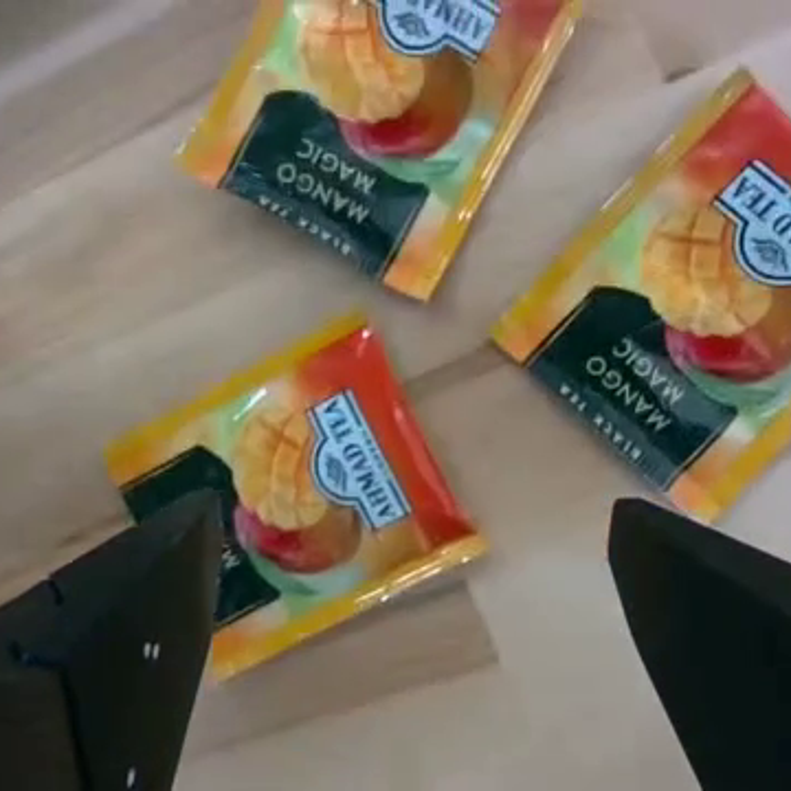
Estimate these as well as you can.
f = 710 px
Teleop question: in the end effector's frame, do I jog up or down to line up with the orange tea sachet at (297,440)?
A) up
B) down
B)

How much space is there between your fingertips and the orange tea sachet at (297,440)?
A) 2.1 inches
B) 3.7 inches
B)

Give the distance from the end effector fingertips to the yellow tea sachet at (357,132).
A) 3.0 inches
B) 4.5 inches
B)

